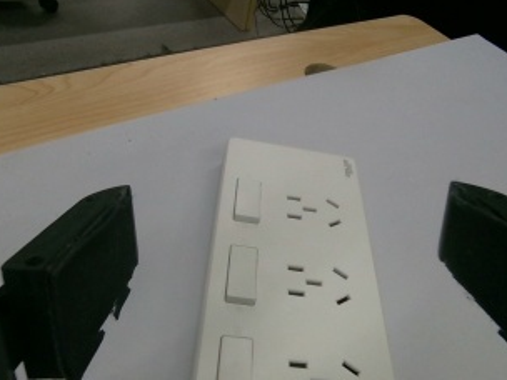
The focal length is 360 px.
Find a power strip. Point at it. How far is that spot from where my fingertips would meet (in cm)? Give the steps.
Where the fingertips would meet: at (283, 200), depth ≈ 11.2 cm
Power strip: at (292, 325), depth ≈ 16.0 cm
Forward = object depth - fingertip depth = 16.0 - 11.2 = 4.8 cm
Right of the fingertips ≈ 0.9 cm
Down from the fingertips ≈ 5.8 cm
Total distance = sqrt(forward^2 + right^2 + down^2) = sqrt(4.8^2 + 0.9^2 + 5.8^2) = 7.6 cm
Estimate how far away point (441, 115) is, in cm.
33.9
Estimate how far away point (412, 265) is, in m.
0.22
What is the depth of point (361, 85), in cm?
34.6
